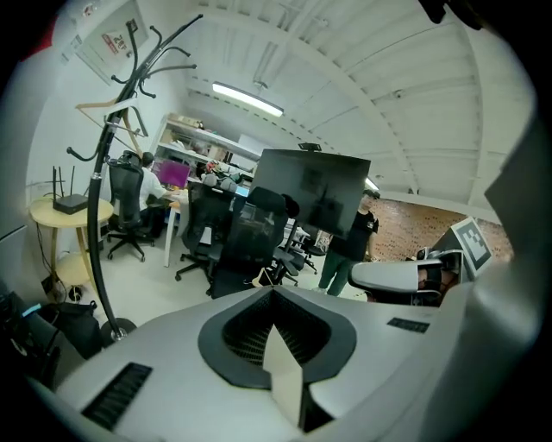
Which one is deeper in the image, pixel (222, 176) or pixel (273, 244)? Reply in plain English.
Pixel (273, 244).
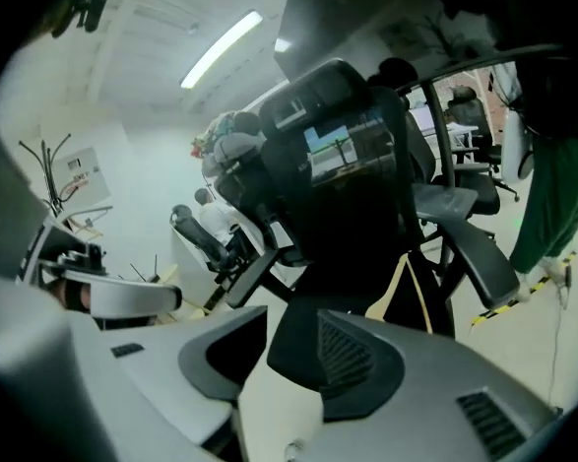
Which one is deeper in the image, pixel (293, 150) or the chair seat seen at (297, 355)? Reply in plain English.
Pixel (293, 150).
